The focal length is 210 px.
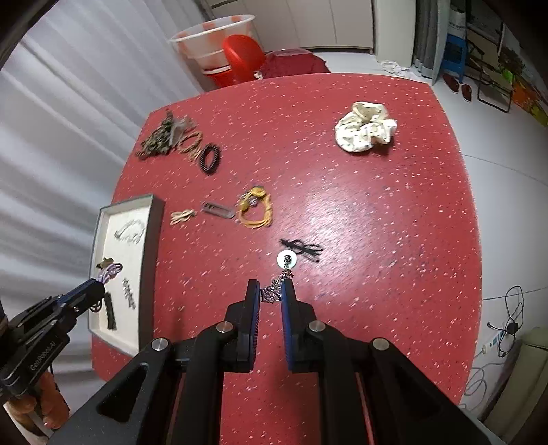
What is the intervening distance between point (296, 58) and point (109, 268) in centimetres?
107.9

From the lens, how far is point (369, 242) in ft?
0.794

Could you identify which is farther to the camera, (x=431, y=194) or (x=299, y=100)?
(x=299, y=100)

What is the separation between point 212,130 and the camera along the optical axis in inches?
14.83

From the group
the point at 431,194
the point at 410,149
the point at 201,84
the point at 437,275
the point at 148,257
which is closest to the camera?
the point at 437,275

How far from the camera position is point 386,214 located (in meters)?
0.244

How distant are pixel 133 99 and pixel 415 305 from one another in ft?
3.314

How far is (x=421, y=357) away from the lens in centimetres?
17.9

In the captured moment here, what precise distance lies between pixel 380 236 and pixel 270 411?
0.913 feet

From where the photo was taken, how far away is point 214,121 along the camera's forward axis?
1.266 feet

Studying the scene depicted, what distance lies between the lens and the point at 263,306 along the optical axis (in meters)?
0.258

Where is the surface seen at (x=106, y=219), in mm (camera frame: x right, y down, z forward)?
(-389, -34, 398)

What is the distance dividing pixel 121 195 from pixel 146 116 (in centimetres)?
48.4

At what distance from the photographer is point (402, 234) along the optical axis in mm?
231

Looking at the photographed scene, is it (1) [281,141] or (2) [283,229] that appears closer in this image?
(2) [283,229]

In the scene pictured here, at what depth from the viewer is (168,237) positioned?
33.2 centimetres

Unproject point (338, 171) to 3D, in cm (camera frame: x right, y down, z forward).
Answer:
(10.0, -8.8, 27.8)
